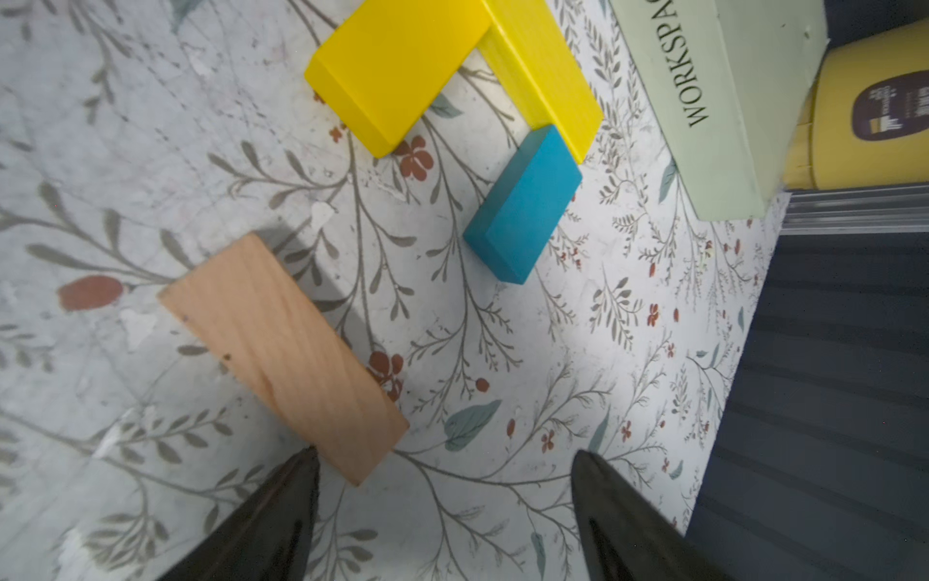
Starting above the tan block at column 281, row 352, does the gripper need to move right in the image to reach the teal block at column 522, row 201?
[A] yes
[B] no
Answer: A
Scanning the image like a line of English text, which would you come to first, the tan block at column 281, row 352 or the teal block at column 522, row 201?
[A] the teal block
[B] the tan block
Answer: B
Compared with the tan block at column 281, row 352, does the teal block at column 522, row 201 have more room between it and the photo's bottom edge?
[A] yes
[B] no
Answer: A
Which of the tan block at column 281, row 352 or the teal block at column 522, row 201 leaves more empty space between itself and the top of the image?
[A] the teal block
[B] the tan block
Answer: B
